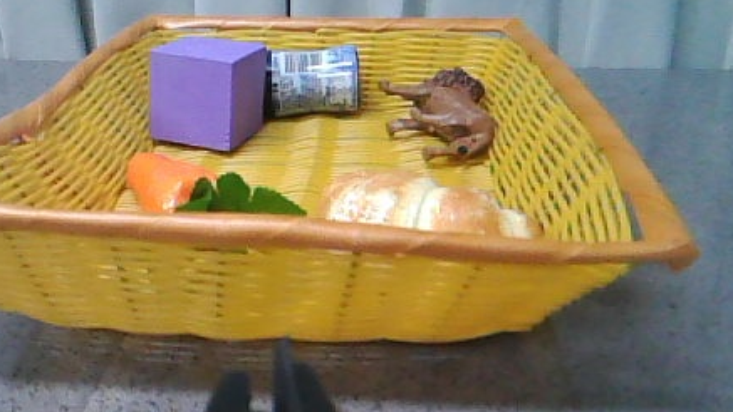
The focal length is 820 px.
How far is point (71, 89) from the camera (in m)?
0.50
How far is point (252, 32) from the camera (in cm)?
62.5
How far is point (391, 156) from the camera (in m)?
0.53
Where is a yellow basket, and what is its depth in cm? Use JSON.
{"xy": [20, 208], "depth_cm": 28.1}
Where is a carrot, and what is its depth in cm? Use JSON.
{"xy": [163, 180], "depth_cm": 38.8}
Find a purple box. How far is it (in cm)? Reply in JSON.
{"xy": [208, 82], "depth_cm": 51.4}
